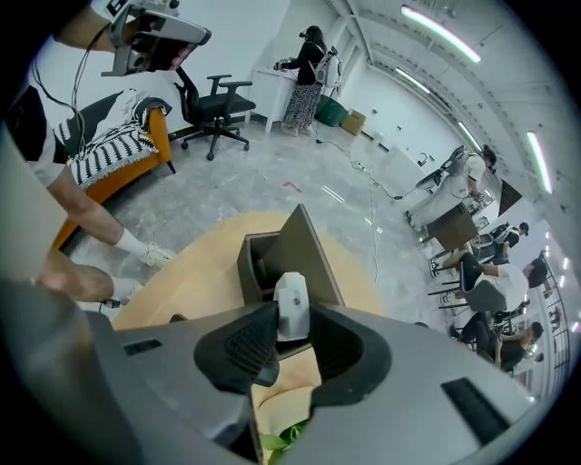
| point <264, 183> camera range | 1.1 meters |
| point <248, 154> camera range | 1.2 meters |
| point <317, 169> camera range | 1.5 meters |
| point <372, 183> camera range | 1.8 meters |
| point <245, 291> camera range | 0.2 meters |
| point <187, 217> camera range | 0.7 meters |
